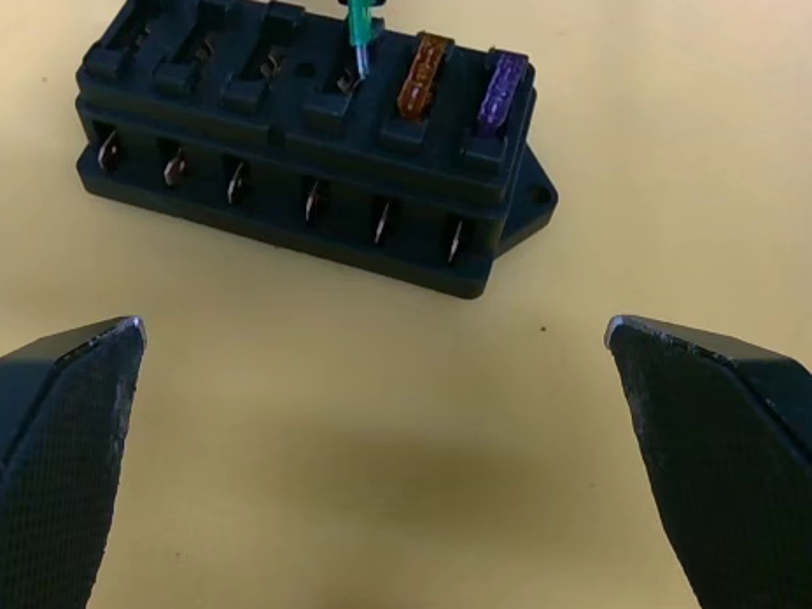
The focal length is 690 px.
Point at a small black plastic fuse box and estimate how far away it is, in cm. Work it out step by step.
Location: (230, 116)
Edge pixels: (82, 63), (556, 195)
Size in the image = √((556 − 82)² + (195 − 63)²) = 492 px
Physical size ≈ 10.1 cm
Depth = focal length × physical size / size in the image = 690 × 10.1 / 492 = 14.2 cm
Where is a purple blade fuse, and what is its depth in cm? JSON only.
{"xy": [510, 69], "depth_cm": 12.9}
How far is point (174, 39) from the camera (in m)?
0.142
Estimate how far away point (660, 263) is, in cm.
14.6
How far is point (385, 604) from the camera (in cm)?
11.5
